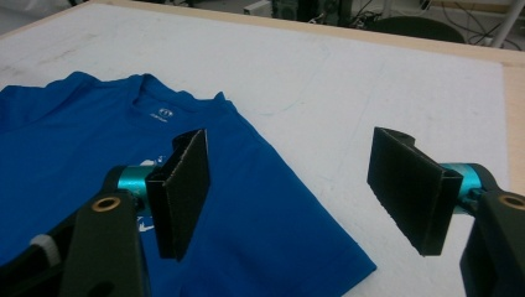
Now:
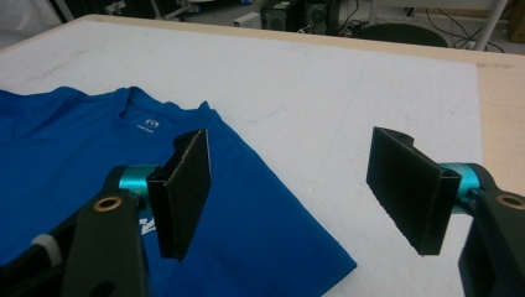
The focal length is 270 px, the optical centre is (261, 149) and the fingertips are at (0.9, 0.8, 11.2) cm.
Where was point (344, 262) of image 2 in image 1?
[363, 264]
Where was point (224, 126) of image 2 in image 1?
[240, 119]
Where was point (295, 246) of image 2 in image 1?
[313, 246]
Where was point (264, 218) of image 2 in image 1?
[281, 215]
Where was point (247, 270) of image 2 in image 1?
[262, 267]
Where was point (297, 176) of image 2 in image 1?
[315, 173]
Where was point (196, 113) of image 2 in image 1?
[211, 103]
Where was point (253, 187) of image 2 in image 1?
[269, 183]
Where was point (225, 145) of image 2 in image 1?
[241, 138]
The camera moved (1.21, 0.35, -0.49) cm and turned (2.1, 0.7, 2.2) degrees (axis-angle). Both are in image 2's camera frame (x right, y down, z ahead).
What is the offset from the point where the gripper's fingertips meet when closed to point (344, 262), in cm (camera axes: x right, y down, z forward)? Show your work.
Match in image 1: (363, 264)
Lens distortion: small
With the camera's turn undone = (363, 264) rotated by (-2.1, -0.7, -2.2) degrees = (365, 271)
Disparity in x = 365 - 344 = 21 px
Pixels from centre = 365 - 261 = 104 px
Depth = (focal length * move right - pixels from centre * move ahead) / disparity = (270 * 1.21 - 104 * (-0.49)) / 21 = (326.7 - (-50.96)) / 21 = 377.66 / 21 = 18.0 cm
Right of the camera = (x - centre x) * depth / focal length = (344 - 261) * 18.0 / 270 = 5.5 cm
Down from the camera = (y - centre y) * depth / focal length = (262 - 149) * 18.0 / 270 = 7.5 cm
Offset = (right, down, depth) - fingertips = (5.5, 7.5, 18.0) - (0.9, 0.8, 11.2) = (4.6, 6.7, 6.8) cm
If I closed now, would that point be between the fingertips? no
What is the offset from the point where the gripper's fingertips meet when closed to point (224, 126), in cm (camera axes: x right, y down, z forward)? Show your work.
Match in image 1: (240, 119)
Lens distortion: small
With the camera's turn undone = (240, 119) rotated by (-2.1, -0.7, -2.2) degrees = (236, 130)
Disparity in x = 236 - 224 = 12 px
Pixels from centre = 236 - 261 = -25 px
Depth = (focal length * move right - pixels from centre * move ahead) / disparity = (270 * 1.21 - (-25) * (-0.49)) / 12 = (326.7 - 12.25) / 12 = 314.45 / 12 = 26.2 cm
Right of the camera = (x - centre x) * depth / focal length = (224 - 261) * 26.2 / 270 = -3.6 cm
Down from the camera = (y - centre y) * depth / focal length = (126 - 149) * 26.2 / 270 = -2.2 cm
Offset = (right, down, depth) - fingertips = (-3.6, -2.2, 26.2) - (0.9, 0.8, 11.2) = (-4.5, -3.0, 15.0) cm
If I closed now, would that point be between the fingertips? no
